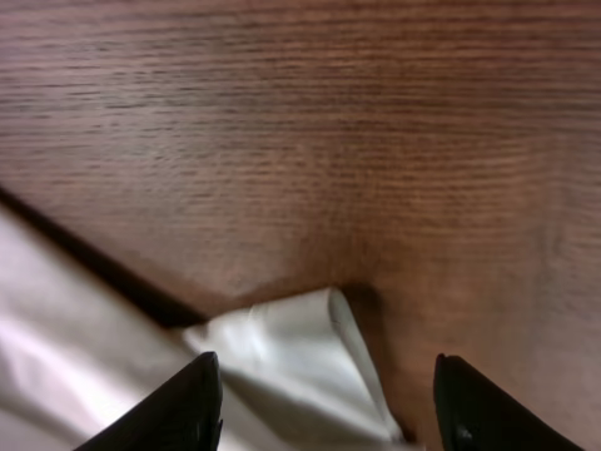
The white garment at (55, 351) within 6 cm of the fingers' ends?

no

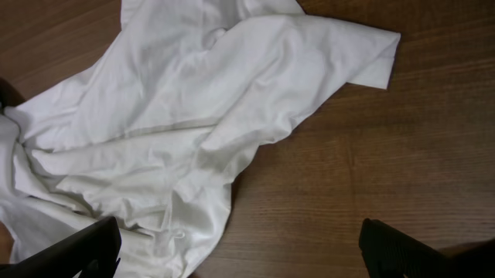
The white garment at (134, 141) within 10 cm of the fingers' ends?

no

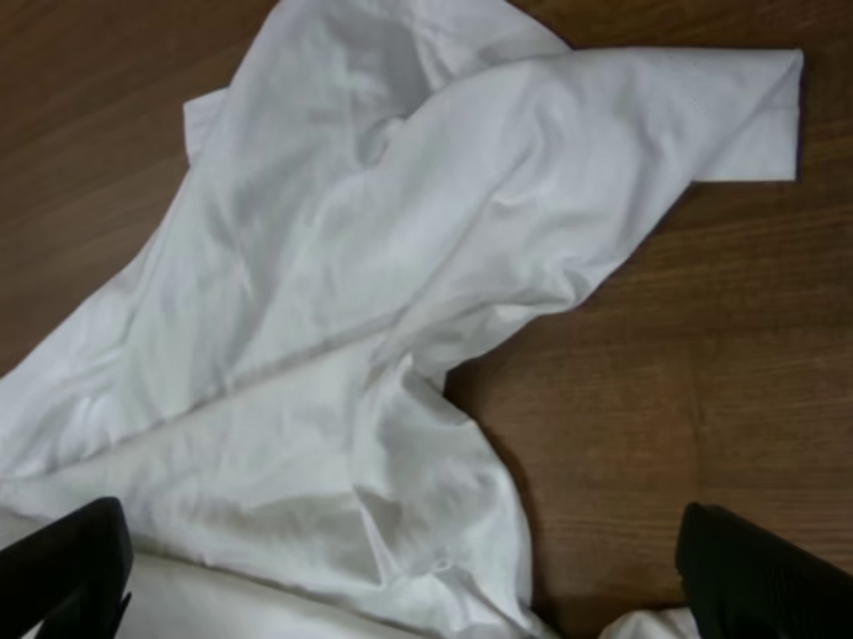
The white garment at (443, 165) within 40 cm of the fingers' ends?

yes

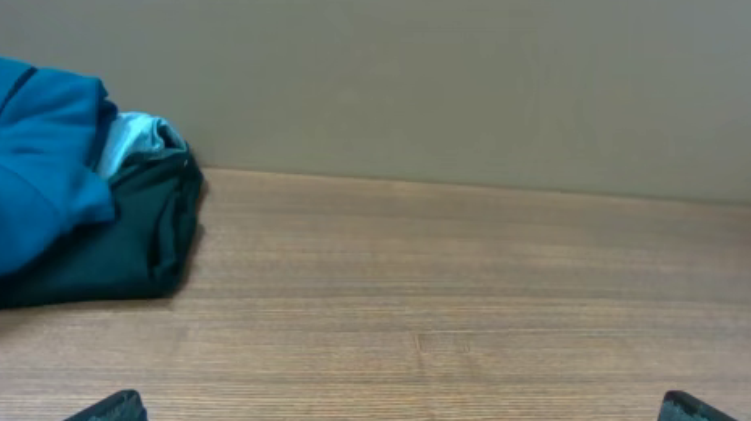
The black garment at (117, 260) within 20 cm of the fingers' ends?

no

